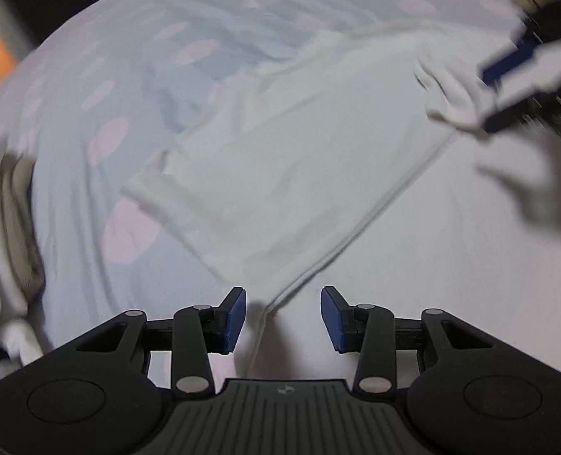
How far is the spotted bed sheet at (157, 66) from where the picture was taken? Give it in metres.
0.394

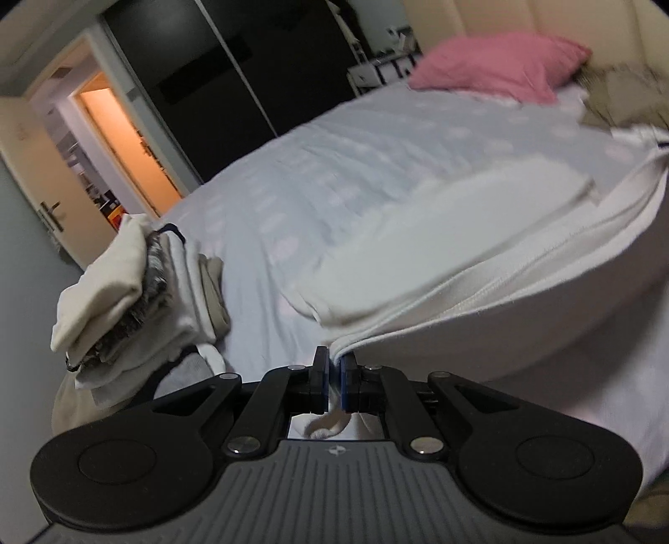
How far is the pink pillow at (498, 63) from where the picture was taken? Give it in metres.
0.713

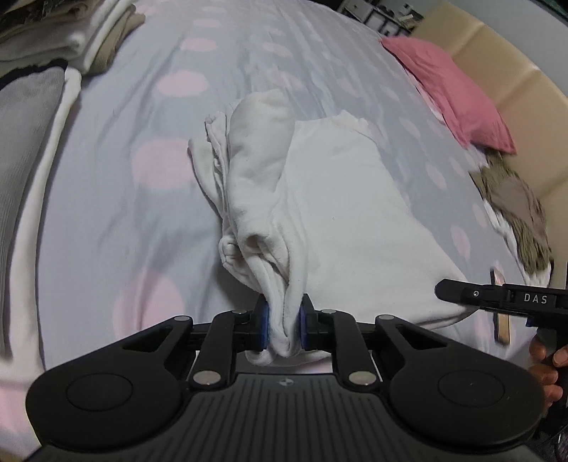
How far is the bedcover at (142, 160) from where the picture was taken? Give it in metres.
0.227

